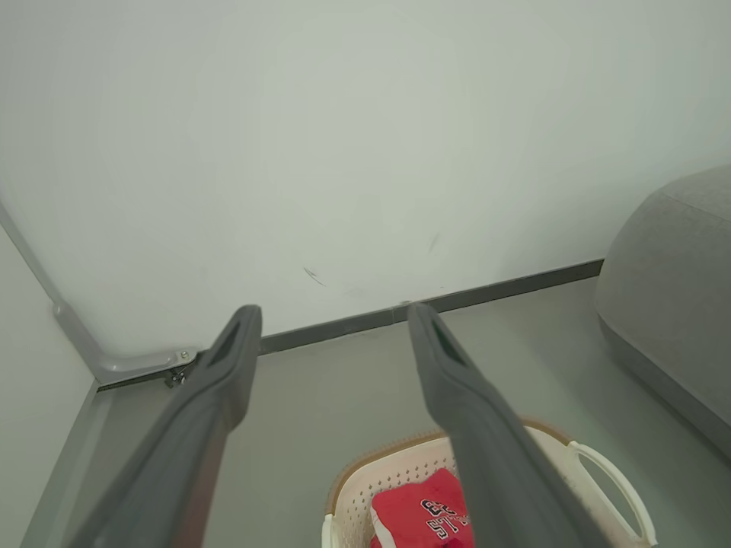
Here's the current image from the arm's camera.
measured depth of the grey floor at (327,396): 72.3 centimetres
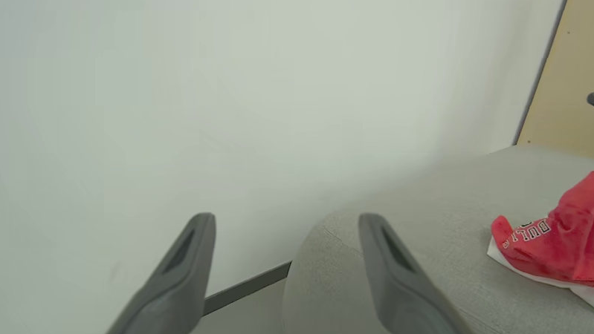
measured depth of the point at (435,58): 108.8 centimetres
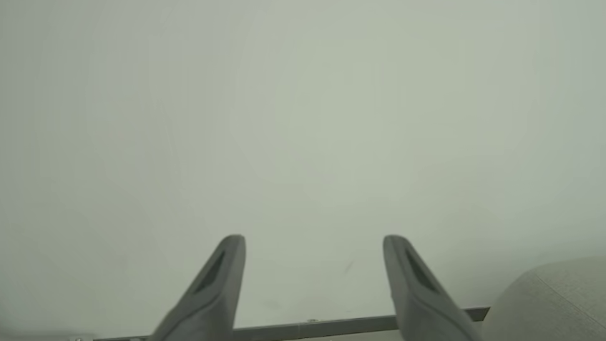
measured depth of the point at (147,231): 68.5 centimetres
